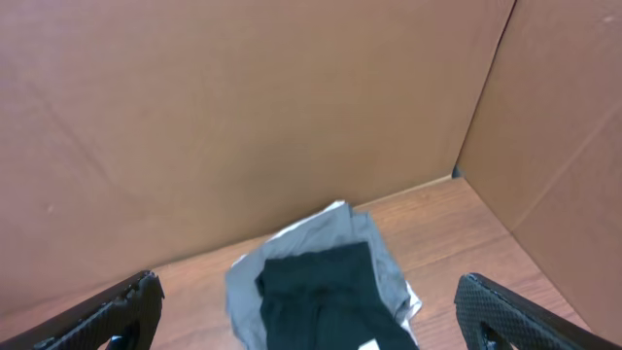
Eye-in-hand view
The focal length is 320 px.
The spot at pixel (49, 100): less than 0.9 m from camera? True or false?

true

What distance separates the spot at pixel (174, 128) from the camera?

0.446 m or so.

